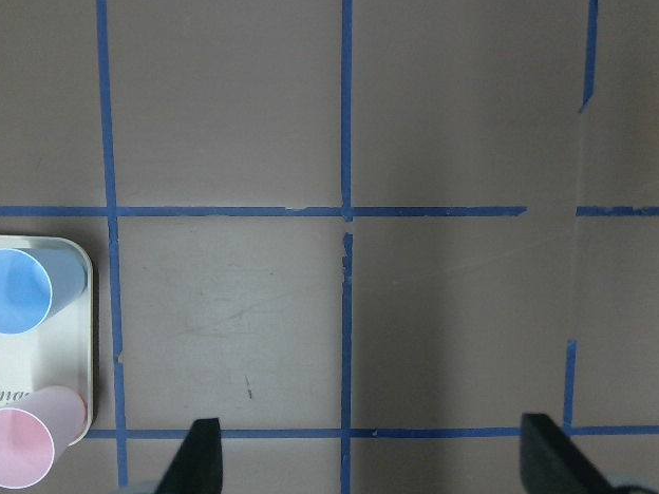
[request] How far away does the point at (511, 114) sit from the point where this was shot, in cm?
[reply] 49.7 centimetres
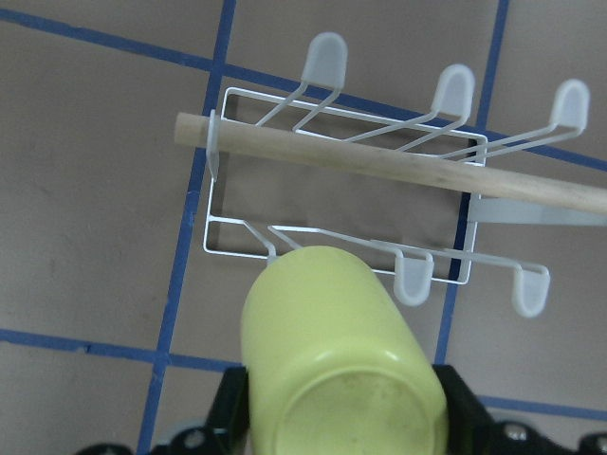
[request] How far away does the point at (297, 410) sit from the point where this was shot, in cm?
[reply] 11.7 centimetres
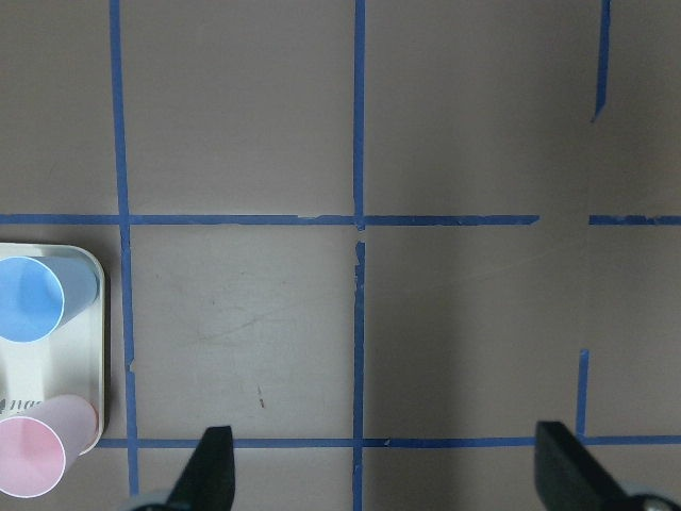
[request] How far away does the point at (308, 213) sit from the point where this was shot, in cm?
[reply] 50.6 centimetres
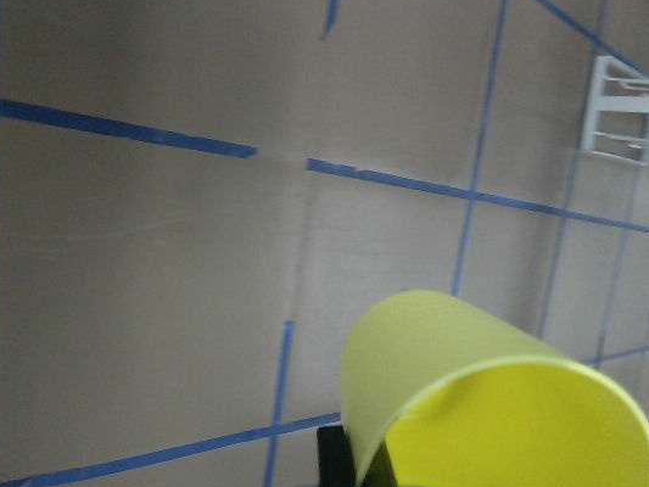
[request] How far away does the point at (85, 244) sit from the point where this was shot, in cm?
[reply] 36.0 centimetres
